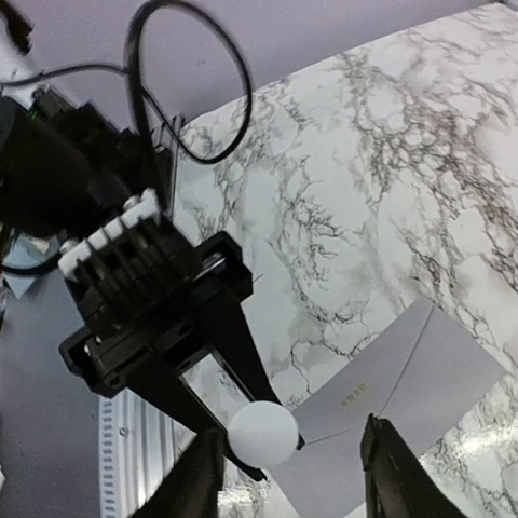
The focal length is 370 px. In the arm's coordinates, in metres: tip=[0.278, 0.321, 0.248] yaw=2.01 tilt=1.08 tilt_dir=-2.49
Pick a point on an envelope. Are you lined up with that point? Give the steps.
Envelope: pixel (423, 372)
Going straight down, the gripper lands at: (293, 447)
Offset right in the picture ≈ 0.041 m
Offset up in the picture ≈ 0.073 m
Picture right, in the arm's axes = (cos(yaw), sin(yaw)) = (cos(2.01), sin(2.01)) = (-0.425, 0.905)
Picture up, in the arm's axes = (-sin(yaw), cos(yaw)) = (-0.905, -0.425)
Move = offset right * picture right + offset up * picture up = 0.041 * (-0.425, 0.905) + 0.073 * (-0.905, -0.425) = (-0.083, 0.006) m
New position = tip + move = (0.278, 0.321) + (-0.083, 0.006) = (0.195, 0.327) m
Distance to move = sqrt((-0.083)^2 + 0.006^2) = 0.083 m
Lined up (within 0.02 m)? 0.083 >= 0.02, so no
